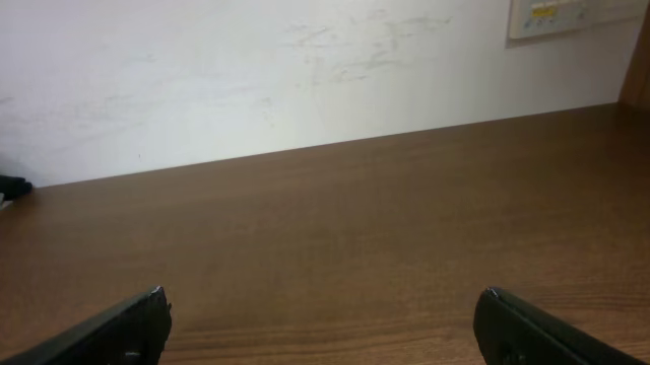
Of pixel [280, 332] and the wall panel at [564, 15], the one nearer the lens is pixel [280, 332].
Of pixel [156, 209] and pixel [557, 114], the one in front from the camera's view is pixel [156, 209].
Seen from the camera, pixel [509, 95] lies at a depth of 0.599 meters.
The distance from the camera to pixel [317, 288] is 0.326 meters.
Taking pixel [318, 310] as the reference, the white wall at [305, 71] is farther away by 0.266 meters.
From the viewpoint of this photo, pixel [547, 184] is 0.421 meters away.
Straight-line distance, the white wall at [305, 71] to pixel [557, 114]: 0.468 meters.
